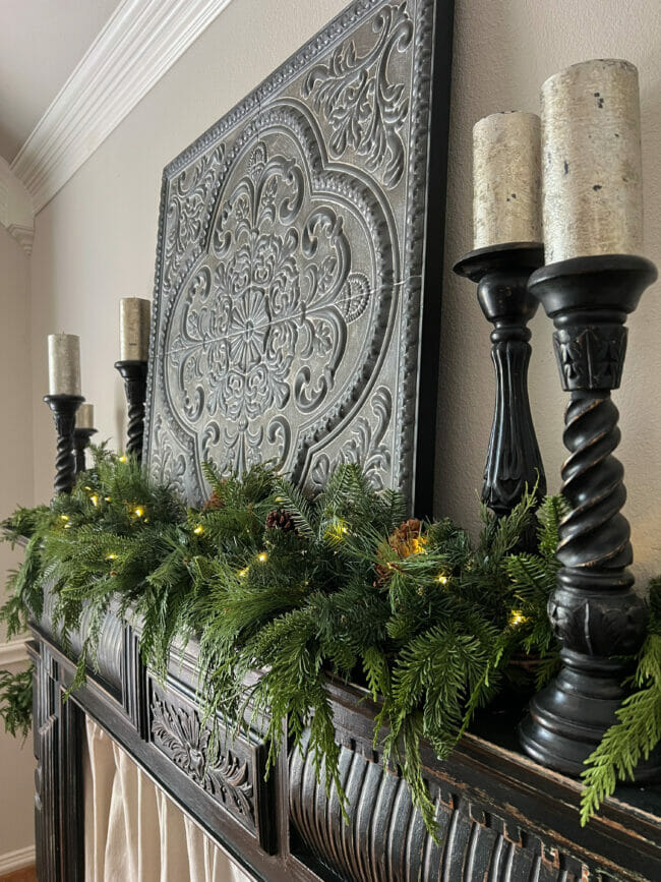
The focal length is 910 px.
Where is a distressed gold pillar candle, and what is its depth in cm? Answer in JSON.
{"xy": [591, 161], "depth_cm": 64.0}
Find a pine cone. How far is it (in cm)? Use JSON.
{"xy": [402, 548], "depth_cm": 82.3}
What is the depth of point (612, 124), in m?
0.644
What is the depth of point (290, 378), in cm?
118.3
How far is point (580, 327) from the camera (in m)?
0.646
